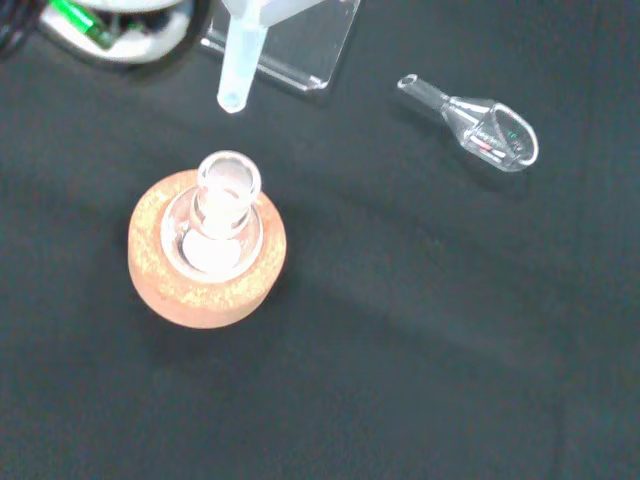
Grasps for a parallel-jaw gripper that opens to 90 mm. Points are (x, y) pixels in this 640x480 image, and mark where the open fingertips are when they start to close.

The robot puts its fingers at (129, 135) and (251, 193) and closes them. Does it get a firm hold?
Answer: No

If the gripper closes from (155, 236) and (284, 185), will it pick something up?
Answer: Yes

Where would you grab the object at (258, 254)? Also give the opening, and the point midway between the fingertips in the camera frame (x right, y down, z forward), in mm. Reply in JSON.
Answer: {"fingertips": [[151, 167], [290, 236]], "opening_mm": 71, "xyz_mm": [-47, -18, 285]}

